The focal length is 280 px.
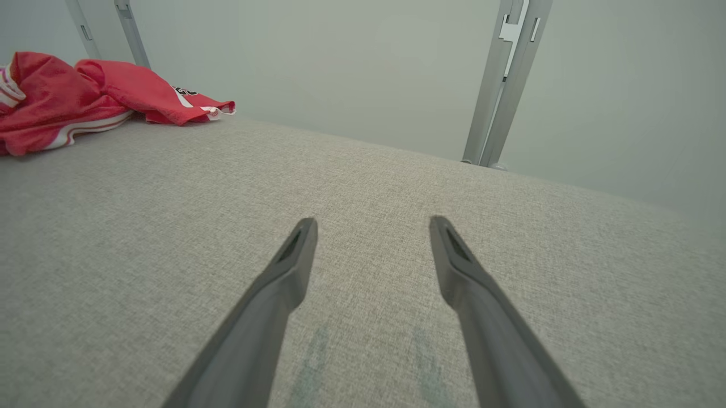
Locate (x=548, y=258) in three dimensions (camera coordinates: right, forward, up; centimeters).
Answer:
(12.5, 18.6, -3.7)

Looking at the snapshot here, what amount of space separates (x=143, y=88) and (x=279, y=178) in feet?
0.933

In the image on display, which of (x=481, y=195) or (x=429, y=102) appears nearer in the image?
(x=481, y=195)

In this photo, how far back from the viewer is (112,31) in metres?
0.757

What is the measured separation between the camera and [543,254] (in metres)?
0.188

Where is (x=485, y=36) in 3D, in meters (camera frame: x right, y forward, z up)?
(0.213, 0.479, 0.292)

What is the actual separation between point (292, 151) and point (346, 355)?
0.233m

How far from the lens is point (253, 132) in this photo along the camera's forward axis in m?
0.363

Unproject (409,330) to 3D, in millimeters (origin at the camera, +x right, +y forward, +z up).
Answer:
(23, 141, -64)

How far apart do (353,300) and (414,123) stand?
1.721ft

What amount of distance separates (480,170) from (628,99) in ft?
1.200

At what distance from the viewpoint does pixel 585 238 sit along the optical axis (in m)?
0.206

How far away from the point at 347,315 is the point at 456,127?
526 millimetres

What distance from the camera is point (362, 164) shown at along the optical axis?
0.959ft

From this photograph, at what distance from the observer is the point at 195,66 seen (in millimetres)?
772

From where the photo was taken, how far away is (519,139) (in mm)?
548

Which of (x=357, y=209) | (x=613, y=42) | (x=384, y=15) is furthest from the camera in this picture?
(x=384, y=15)

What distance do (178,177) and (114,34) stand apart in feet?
2.906

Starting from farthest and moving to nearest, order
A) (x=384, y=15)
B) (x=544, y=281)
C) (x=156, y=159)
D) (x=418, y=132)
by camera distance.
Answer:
1. (x=418, y=132)
2. (x=384, y=15)
3. (x=156, y=159)
4. (x=544, y=281)

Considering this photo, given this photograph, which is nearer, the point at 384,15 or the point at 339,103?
the point at 384,15

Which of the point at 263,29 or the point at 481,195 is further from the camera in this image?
the point at 263,29

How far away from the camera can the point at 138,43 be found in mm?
809

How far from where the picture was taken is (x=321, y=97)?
66.8cm
